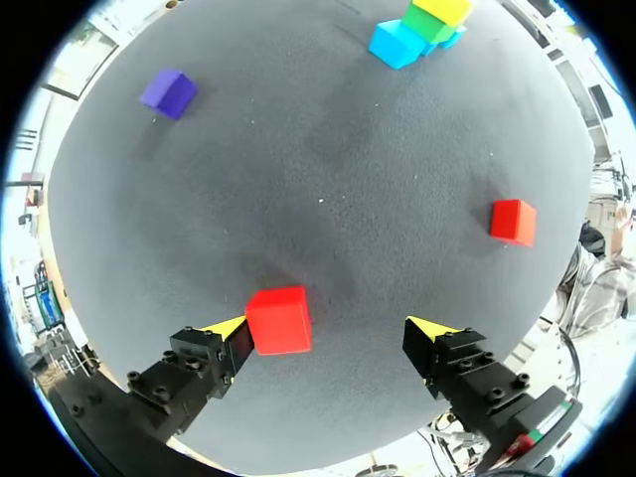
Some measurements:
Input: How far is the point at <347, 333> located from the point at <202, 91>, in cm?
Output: About 21 centimetres, straight-line.
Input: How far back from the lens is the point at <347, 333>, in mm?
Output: The point at <347, 333> sits about 133 millimetres away.
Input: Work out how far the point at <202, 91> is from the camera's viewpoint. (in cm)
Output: Depth: 11 centimetres.
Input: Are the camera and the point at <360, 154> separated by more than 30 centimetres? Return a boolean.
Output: False
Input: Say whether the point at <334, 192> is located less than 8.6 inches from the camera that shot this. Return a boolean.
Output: True
